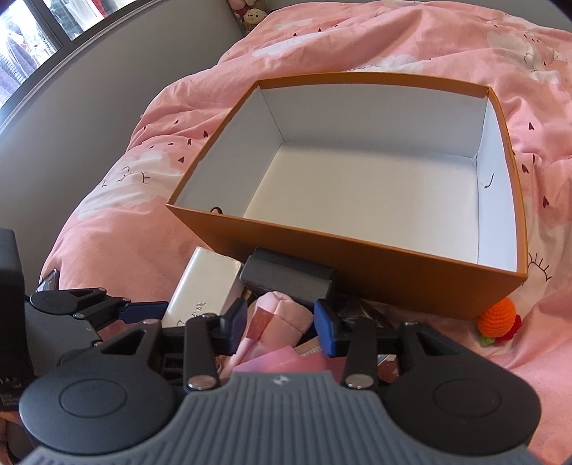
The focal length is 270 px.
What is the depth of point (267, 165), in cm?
38.8
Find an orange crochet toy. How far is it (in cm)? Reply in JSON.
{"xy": [497, 318], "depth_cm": 17.4}
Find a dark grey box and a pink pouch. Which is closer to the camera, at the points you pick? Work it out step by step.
Dark grey box: at (286, 279), depth ≈ 21.9 cm
Pink pouch: at (282, 311), depth ≈ 18.3 cm
Comparison: 18.3 < 21.9
Answer: pink pouch
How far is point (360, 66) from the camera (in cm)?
41.5
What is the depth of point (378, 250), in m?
0.161
